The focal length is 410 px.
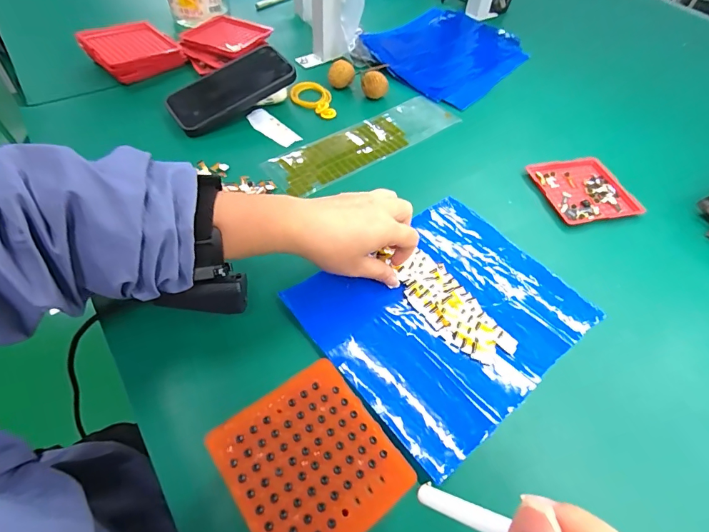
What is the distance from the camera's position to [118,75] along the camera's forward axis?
51.7cm

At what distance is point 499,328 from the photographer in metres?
0.360

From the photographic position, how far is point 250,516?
0.682ft

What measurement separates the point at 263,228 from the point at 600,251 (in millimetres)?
340

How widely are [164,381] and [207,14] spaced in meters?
0.572

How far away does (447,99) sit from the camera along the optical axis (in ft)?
1.957

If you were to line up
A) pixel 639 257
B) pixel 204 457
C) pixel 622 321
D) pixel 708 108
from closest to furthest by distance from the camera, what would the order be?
1. pixel 204 457
2. pixel 622 321
3. pixel 639 257
4. pixel 708 108

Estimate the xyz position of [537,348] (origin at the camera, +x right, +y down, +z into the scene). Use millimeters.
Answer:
(157, 70, 354)

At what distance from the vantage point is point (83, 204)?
0.787ft

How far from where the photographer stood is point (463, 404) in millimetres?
322

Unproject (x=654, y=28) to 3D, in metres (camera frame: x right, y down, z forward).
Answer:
(0.607, -0.481, 0.827)

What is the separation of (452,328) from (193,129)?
371 millimetres

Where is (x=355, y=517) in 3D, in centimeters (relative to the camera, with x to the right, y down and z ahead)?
(0.1, 12.9, 21.4)

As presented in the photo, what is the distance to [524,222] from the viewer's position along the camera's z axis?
44.8 centimetres

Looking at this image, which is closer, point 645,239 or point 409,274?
point 409,274

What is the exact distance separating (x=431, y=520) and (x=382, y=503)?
0.189 feet

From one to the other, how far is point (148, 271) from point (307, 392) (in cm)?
13.2

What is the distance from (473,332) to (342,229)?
147 mm

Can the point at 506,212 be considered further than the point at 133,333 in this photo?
Yes

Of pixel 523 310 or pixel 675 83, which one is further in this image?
pixel 675 83

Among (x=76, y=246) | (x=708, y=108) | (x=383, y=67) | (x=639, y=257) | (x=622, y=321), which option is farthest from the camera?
(x=708, y=108)

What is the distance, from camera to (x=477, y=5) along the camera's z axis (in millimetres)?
715

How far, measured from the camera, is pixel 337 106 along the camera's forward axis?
1.902 feet
